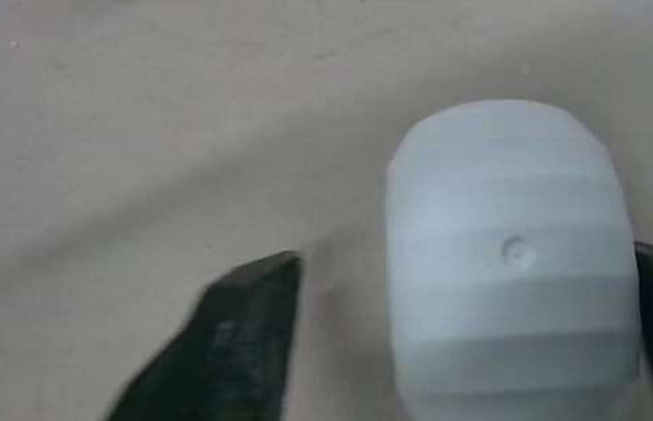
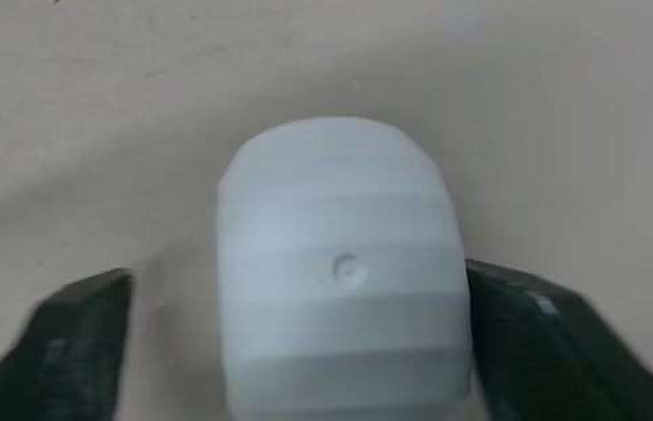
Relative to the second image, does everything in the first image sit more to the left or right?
Right.
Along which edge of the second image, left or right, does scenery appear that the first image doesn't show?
Right.
